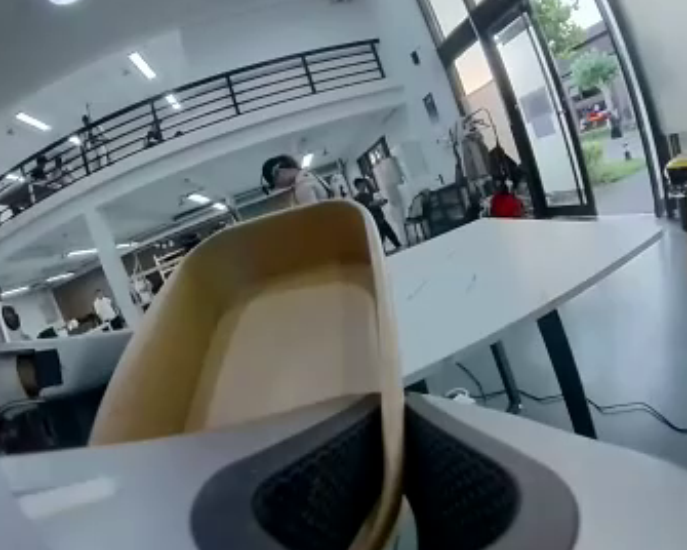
(1) What is the distance between the camera and point (372, 79)? (in m)
Solution: ~4.83 m
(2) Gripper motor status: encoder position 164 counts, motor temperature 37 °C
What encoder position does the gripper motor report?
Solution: 164 counts
(3) When you look at this picture and think about how far things are from the camera, which would you say is nearer, point (181, 35) or point (614, 40)?
Solution: Point (614, 40)
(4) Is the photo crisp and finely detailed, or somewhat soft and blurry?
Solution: Somewhat soft and blurry
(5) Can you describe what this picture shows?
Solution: A gripper holds a tan, open container tilted up beside a white table in a large indoor space, with people in the background and an open glass door leading outside.
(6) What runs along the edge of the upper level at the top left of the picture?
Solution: A black metal railing
(7) Say the depth of point (647, 109). (in m)
Solution: ~1.55 m
(8) From where this photo was taken, how far away is the table seen at (532, 263)? (in m)
Solution: ~0.50 m
